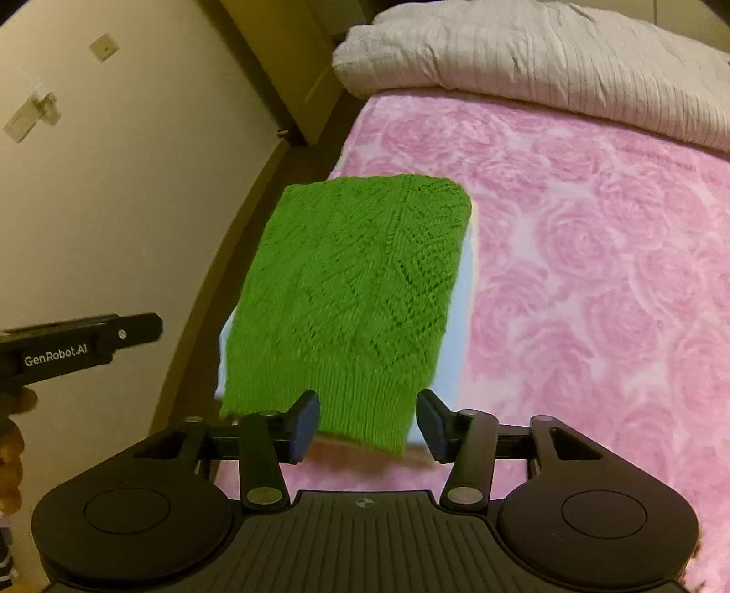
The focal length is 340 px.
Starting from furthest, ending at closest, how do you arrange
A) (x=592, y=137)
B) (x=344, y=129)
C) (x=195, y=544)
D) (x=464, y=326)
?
(x=344, y=129) > (x=592, y=137) > (x=464, y=326) > (x=195, y=544)

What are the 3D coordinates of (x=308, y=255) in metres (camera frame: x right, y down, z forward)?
(-0.053, -0.055, 0.306)

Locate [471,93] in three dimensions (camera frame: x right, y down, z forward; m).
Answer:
(0.202, -0.428, 0.532)

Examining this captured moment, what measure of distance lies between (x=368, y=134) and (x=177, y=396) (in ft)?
3.522

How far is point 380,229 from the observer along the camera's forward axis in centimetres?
29.9

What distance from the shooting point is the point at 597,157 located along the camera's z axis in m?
0.401

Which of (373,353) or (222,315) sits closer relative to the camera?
(373,353)

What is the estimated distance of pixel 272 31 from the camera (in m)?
1.029

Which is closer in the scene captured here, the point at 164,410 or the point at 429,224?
the point at 429,224

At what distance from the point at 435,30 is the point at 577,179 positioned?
1.280 feet

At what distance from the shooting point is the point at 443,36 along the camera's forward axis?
0.461 meters

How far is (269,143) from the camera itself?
138.4 centimetres

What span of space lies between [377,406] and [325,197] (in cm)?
22.8

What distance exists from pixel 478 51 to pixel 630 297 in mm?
475

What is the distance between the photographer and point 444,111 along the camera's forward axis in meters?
0.528

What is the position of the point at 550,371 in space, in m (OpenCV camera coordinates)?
(0.186, 0.056, 0.304)

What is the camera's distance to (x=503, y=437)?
8.5 cm

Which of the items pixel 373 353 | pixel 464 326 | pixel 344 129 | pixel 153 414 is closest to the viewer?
pixel 373 353

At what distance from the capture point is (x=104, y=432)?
81.7 cm

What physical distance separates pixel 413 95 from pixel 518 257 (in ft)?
1.407

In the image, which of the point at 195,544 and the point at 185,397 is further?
the point at 185,397

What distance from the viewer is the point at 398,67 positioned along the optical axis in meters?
0.530

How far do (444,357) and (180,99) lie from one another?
49.91 inches
